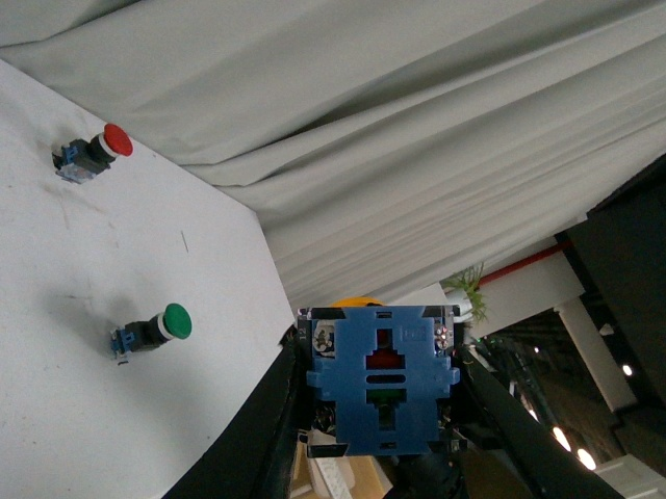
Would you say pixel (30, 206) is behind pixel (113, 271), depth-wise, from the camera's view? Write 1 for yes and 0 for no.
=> 0
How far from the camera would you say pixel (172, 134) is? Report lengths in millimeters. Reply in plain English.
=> 619 millimeters or so.
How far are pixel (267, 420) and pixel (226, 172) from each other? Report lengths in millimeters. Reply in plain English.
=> About 726 millimeters, straight-line.
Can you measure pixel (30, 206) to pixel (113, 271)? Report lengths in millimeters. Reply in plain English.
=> approx 103 millimeters
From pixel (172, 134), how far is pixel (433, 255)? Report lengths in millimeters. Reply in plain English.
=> Approximately 1144 millimeters.
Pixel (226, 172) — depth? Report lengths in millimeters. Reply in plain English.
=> Depth: 750 millimeters.
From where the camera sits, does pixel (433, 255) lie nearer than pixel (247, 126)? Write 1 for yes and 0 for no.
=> 0
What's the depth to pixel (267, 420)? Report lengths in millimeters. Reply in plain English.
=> It's roughly 71 millimeters from the lens.
